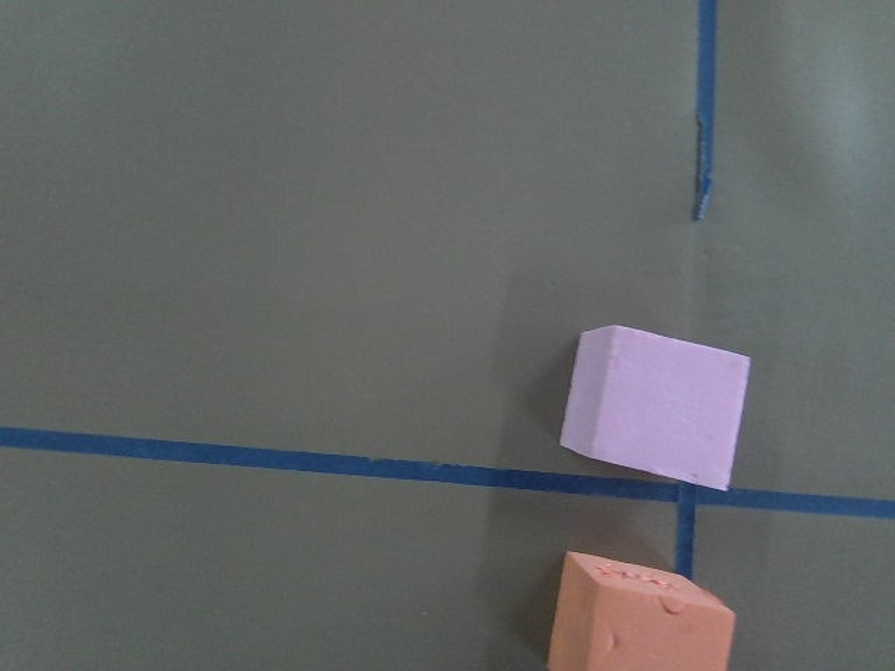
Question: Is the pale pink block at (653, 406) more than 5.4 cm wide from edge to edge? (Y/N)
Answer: Y

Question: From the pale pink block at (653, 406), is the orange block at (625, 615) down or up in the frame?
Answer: down

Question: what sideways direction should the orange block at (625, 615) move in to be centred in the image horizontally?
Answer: left

